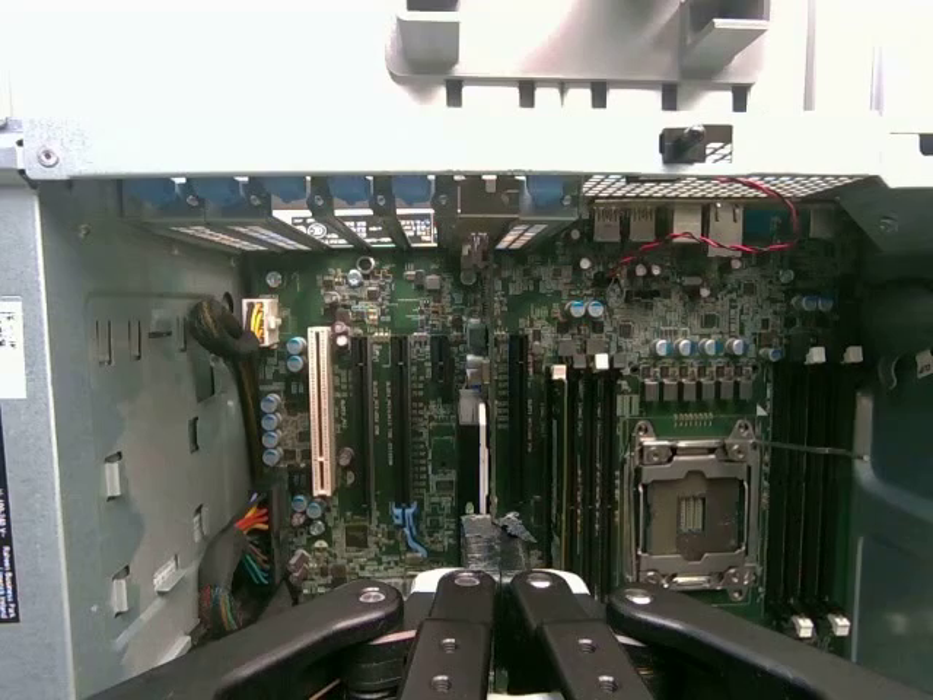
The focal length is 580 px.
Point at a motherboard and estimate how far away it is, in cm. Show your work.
Position in the image: (572, 390)
Edge pixels: (261, 389), (774, 416)
Apparent size = √((774 − 261)² + (416 − 389)²) = 514 px
Physical size ≈ 27.6 cm
Depth = focal length × physical size / apparent size = 580 × 27.6 / 514 = 31.1 cm
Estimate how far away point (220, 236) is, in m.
0.227
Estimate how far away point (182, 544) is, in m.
0.230
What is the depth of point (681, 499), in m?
0.311
